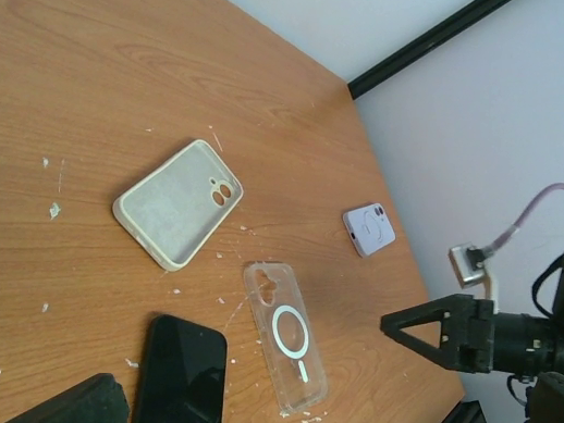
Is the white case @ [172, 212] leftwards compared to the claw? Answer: yes
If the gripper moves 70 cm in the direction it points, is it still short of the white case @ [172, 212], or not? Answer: no
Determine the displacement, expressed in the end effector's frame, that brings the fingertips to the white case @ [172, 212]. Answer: left by 13.6 cm, down by 6.2 cm, forward by 28.4 cm
